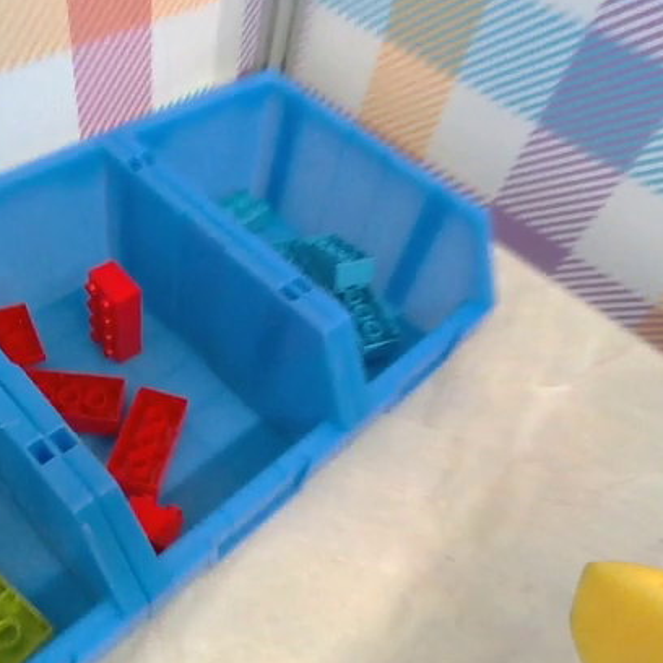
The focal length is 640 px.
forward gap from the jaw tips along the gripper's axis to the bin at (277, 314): 10.3 inches
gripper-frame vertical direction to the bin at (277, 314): down
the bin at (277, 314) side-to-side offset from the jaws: right: 0.6 inches
